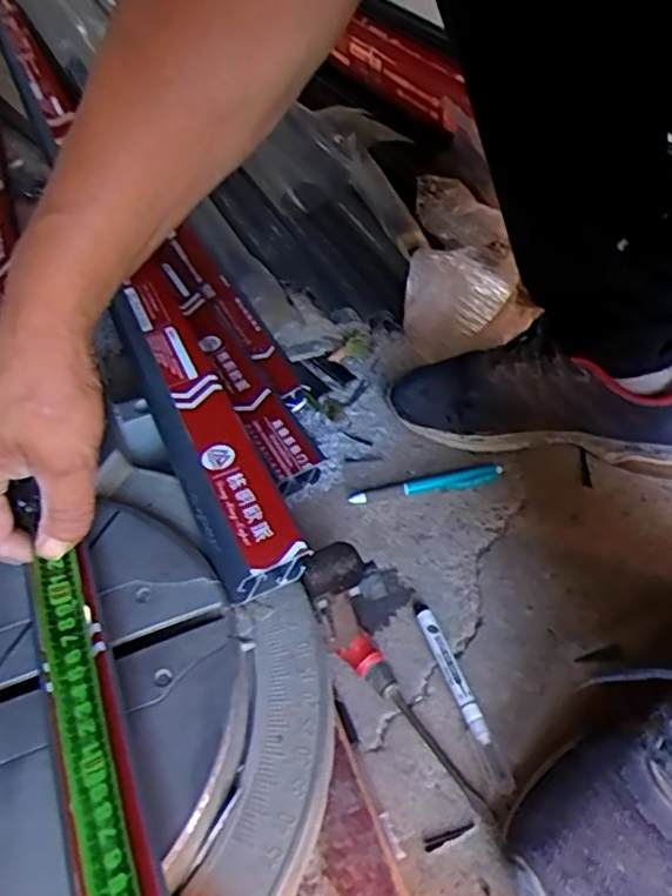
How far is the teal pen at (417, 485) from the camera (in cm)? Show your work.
Opposite edges: (347, 500), (503, 470)
Real size across the view ≈ 13.4 cm
Apparent size = √((503 − 347)² + (500 − 470)²) = 159 px
Focal length ≈ 700 px
Depth = focal length × real size / apparent size = 700 × 13.4 / 159 = 59.0 cm
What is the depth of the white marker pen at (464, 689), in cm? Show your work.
Opposite edges: (416, 600), (511, 793)
Real size across the view ≈ 14.3 cm
Apparent size = √((511 − 416)² + (793 − 600)²) = 215 px
Depth = focal length × real size / apparent size = 700 × 14.3 / 215 = 46.6 cm
